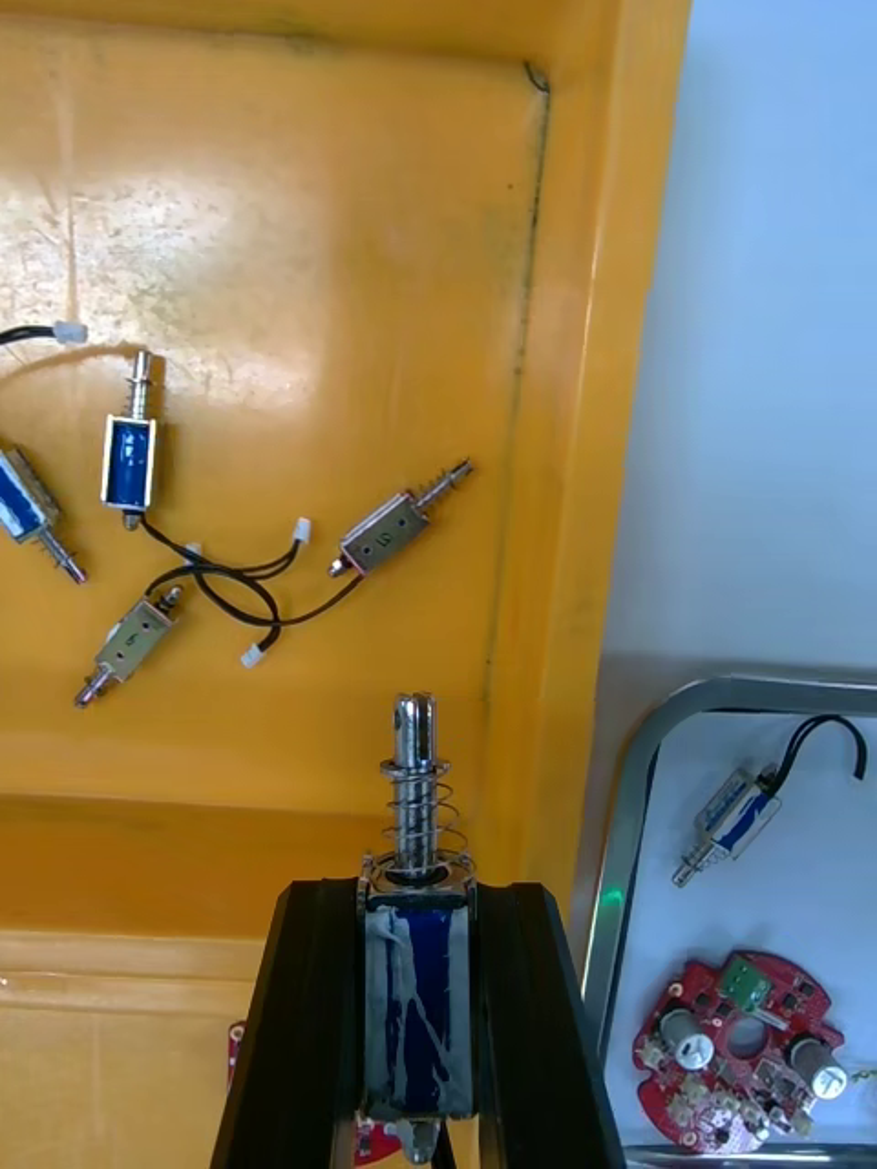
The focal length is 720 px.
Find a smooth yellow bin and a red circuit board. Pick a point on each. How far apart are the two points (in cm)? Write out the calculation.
Smooth yellow bin: pixel (337, 262), depth: about 23.9 cm
Red circuit board: pixel (717, 1105), depth: about 30.1 cm
Offset in the image plane: about 36.5 cm
Depth offset = 30.1 - 23.9 = 6.2 cm
Total distance = sqrt(offset in the image plane^2 + depth offset^2) = sqrt(36.5^2 + 6.2^2) = 37.0 cm
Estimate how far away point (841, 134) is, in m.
0.236
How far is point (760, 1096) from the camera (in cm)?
30.4
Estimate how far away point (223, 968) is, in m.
0.223
